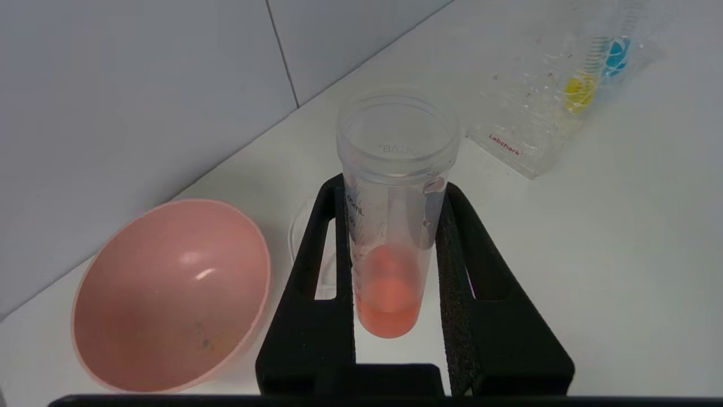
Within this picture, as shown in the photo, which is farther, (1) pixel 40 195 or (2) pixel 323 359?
(1) pixel 40 195

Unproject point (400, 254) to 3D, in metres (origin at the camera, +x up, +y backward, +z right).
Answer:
(-0.017, -0.117, 0.014)

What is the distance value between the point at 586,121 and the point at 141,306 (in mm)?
495

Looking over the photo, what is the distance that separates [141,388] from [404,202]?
25.7 cm

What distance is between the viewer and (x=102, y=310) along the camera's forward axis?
0.285 m

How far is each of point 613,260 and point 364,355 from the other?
24.4cm

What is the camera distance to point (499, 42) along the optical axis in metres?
0.487

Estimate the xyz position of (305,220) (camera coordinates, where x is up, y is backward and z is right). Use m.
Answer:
(-0.021, -0.379, -0.055)

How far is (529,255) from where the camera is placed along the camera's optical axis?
34.5 centimetres

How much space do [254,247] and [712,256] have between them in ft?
1.347

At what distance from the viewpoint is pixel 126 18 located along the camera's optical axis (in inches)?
10.36

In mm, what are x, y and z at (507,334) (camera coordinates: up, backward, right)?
(-26, -70, 29)

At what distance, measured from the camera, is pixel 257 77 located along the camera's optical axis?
0.382m

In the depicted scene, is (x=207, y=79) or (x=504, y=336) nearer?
(x=504, y=336)

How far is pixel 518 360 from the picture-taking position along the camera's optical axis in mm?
65

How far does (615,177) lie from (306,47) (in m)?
0.357

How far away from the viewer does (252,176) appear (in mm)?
412

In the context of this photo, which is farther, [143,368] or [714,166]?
[714,166]

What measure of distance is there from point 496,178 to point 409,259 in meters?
0.303

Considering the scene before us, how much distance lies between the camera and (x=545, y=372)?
0.063m

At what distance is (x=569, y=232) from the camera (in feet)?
1.154

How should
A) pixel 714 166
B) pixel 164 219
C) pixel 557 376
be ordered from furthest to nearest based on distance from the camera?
pixel 714 166, pixel 164 219, pixel 557 376

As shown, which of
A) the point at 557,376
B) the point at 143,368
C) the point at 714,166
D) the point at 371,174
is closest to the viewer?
the point at 557,376
